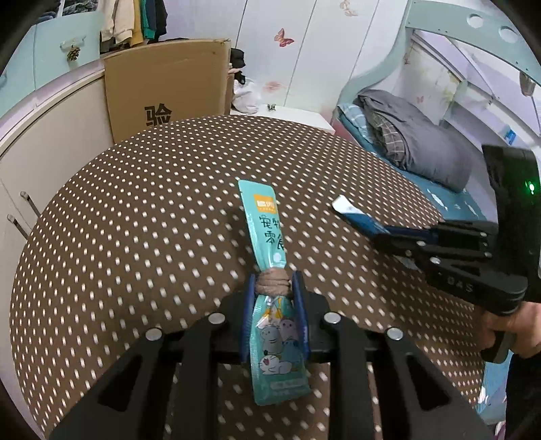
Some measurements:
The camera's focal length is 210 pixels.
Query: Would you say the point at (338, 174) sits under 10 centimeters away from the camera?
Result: no
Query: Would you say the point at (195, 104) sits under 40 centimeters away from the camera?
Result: no
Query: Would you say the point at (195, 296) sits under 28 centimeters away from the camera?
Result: yes
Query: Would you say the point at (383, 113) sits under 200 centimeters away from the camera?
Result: yes
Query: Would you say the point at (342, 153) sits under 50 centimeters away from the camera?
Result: yes
